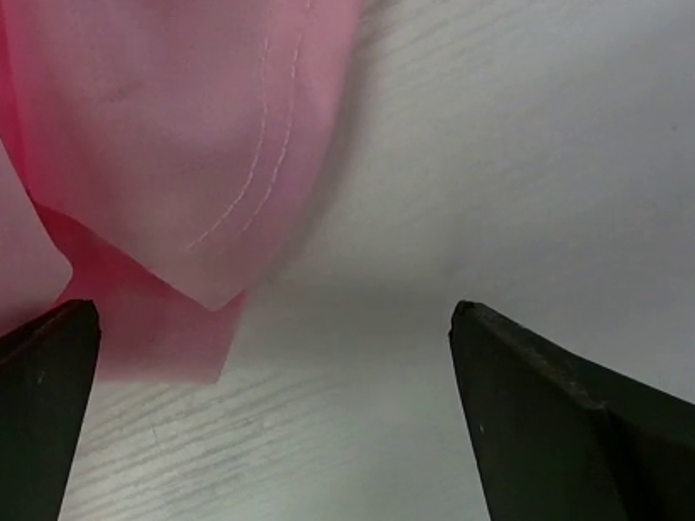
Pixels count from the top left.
Q: how far are the fingertips from the pink cloth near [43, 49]? Reply in plain English.
=> The distance separating the pink cloth from the fingertips is 7.3 cm.
